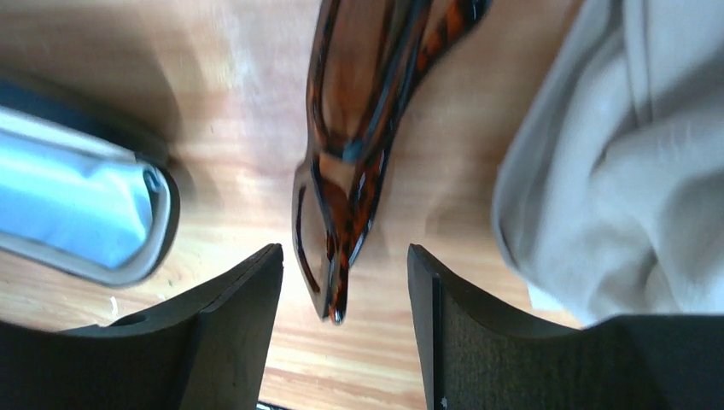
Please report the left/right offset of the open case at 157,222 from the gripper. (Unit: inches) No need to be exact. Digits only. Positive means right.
-3
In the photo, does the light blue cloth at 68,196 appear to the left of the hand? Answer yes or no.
yes
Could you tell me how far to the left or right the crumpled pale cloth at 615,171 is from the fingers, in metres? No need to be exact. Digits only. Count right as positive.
+0.08
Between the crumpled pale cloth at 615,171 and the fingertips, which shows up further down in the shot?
the fingertips
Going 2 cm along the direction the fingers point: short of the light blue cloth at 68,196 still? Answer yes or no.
yes
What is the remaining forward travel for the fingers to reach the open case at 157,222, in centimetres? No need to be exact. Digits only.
2
